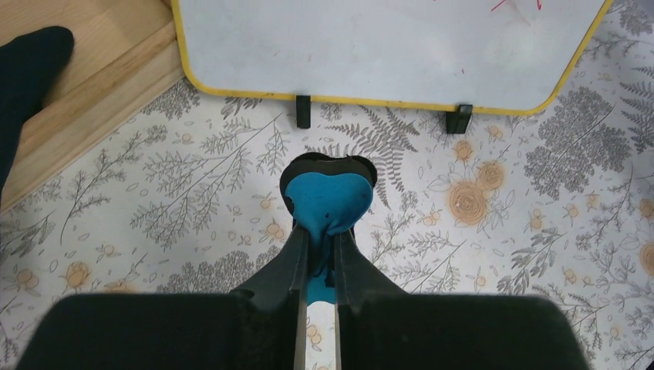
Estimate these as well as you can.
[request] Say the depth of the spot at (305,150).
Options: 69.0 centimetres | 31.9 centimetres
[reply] 31.9 centimetres
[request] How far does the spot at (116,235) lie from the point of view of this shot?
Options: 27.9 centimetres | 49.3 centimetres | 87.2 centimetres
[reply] 27.9 centimetres
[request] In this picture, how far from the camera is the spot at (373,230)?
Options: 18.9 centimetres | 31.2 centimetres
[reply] 31.2 centimetres
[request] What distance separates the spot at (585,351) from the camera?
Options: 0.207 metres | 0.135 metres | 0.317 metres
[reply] 0.317 metres
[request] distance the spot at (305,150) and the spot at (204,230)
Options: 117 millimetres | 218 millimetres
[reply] 117 millimetres
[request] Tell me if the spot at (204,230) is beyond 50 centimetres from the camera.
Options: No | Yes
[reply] No
